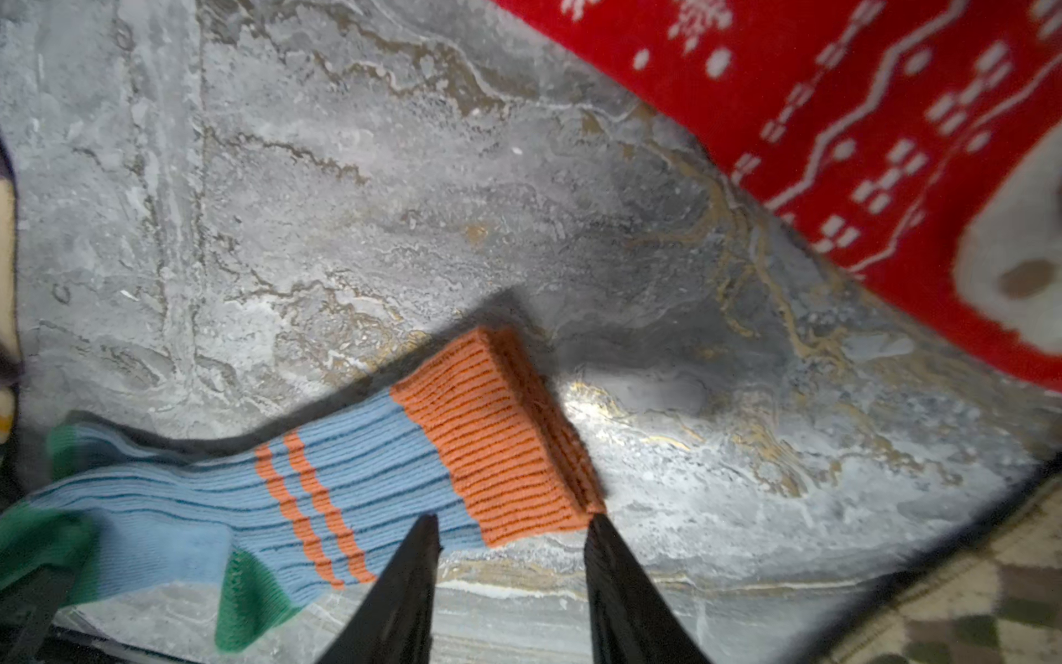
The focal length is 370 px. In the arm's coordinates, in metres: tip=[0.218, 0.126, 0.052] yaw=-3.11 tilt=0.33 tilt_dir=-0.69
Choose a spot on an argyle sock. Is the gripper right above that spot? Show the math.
Argyle sock: at (285, 519)
Where the gripper would land: (543, 465)
Offset right in the image ≈ -0.126 m
Offset up in the image ≈ -0.055 m
Image right, in the arm's axes = (cos(yaw), sin(yaw)) = (cos(-3.11), sin(-3.11)) = (-1.000, -0.032)
Image up, in the arm's axes = (-sin(yaw), cos(yaw)) = (0.032, -1.000)
Move = offset right × image right + offset up × image up = -0.126 × (-1.000, -0.032) + (-0.055) × (0.032, -1.000) = (0.124, 0.059) m
Goal = tip + move = (0.218, 0.126) + (0.124, 0.059) = (0.342, 0.185) m
Distance to move = √(0.124² + 0.059²) = 0.137 m
Lined up (within 0.02 m)? 0.137 ≥ 0.02, so no
